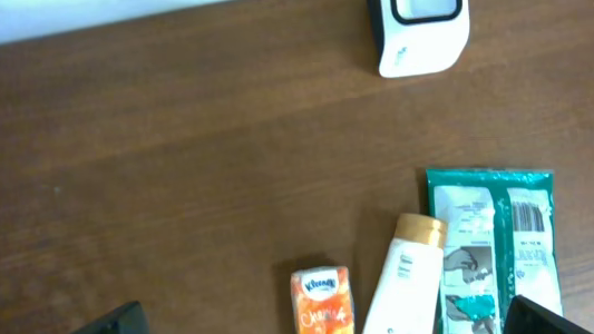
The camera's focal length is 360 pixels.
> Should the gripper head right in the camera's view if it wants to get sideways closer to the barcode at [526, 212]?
Yes.
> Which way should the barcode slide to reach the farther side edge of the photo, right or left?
Left.
